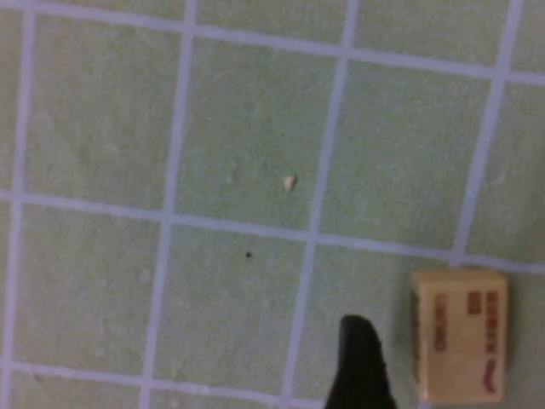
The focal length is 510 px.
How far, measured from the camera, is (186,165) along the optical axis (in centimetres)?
15.0

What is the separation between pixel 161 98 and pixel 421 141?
75mm

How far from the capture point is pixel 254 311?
15.7 centimetres

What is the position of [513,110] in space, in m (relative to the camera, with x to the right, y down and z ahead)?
(0.069, -0.030, 0.148)

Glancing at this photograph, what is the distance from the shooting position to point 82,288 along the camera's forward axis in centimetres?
15.5

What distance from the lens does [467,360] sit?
145mm

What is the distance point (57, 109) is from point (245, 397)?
0.102m

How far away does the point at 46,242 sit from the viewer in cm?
15.3

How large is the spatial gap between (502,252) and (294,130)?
0.072 m

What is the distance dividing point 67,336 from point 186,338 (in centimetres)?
3.6

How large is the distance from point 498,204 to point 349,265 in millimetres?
47

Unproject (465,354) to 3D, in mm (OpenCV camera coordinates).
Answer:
(54, 39, 145)

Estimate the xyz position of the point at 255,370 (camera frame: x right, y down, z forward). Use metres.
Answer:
(-0.005, 0.048, 0.160)

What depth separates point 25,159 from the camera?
14.9 cm

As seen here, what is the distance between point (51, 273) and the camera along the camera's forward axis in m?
0.154

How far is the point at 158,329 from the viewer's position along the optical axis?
0.158 m

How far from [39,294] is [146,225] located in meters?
0.038

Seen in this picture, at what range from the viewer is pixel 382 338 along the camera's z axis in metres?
0.159
